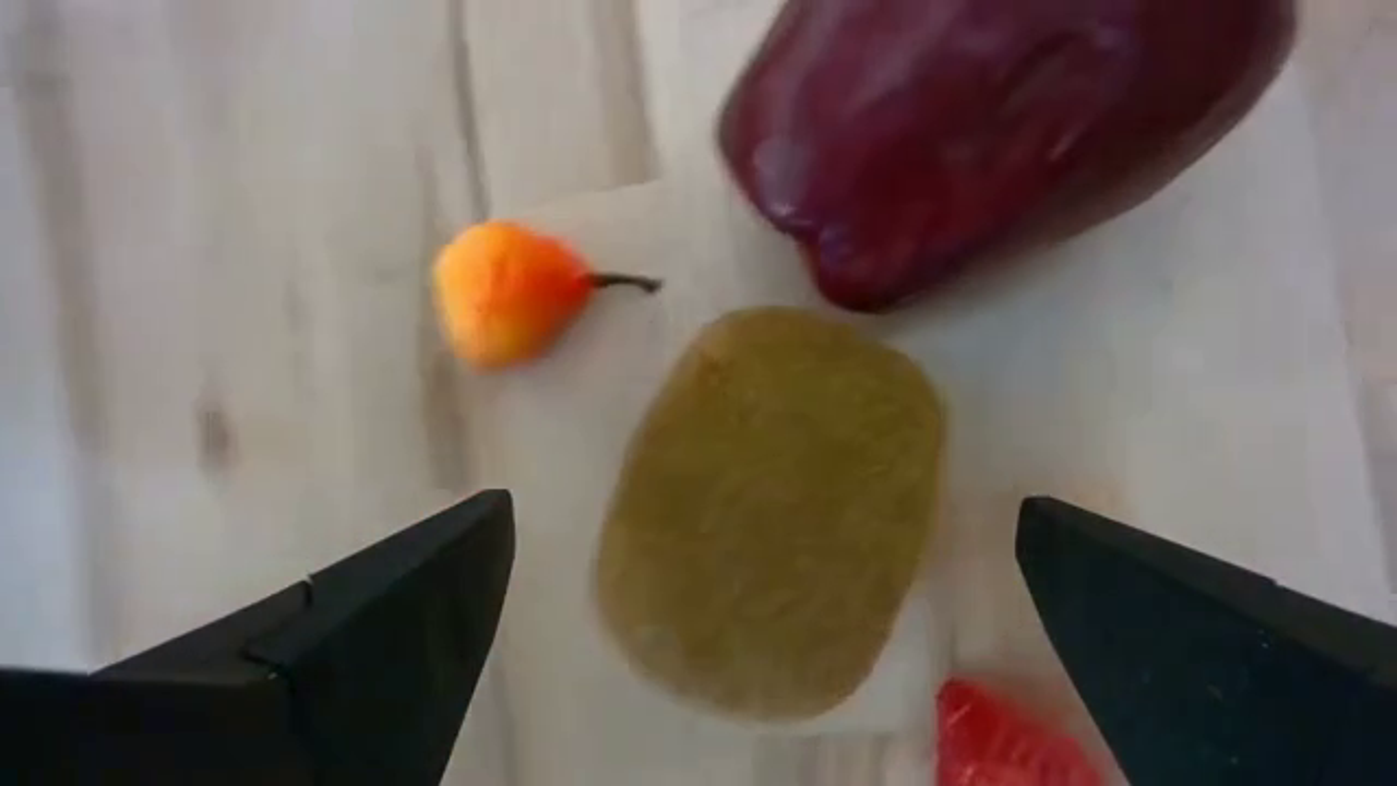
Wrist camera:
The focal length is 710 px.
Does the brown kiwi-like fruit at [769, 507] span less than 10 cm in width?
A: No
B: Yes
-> B
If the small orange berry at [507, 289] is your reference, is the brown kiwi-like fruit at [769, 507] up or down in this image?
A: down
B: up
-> A
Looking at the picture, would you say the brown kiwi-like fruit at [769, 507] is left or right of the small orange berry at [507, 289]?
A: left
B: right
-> B
